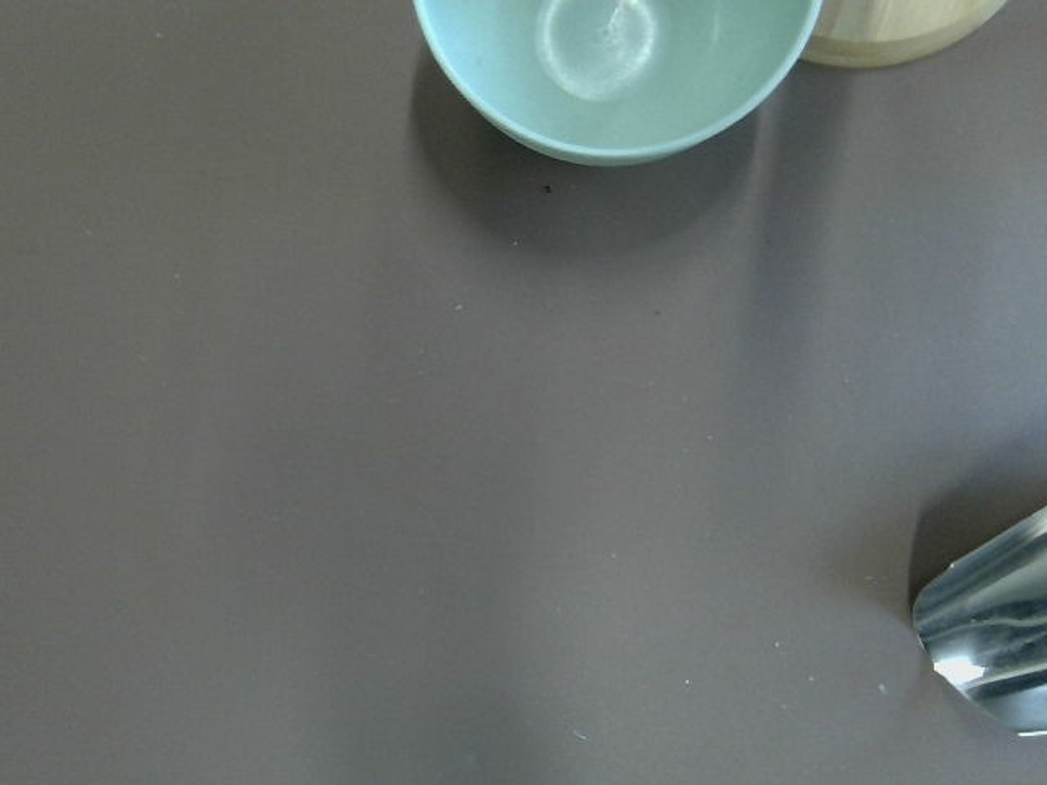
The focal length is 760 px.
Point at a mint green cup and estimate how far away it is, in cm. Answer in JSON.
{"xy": [601, 82], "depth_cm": 30.1}
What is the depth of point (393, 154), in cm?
30.3
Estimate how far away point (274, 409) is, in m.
0.304
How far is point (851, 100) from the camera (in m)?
0.297
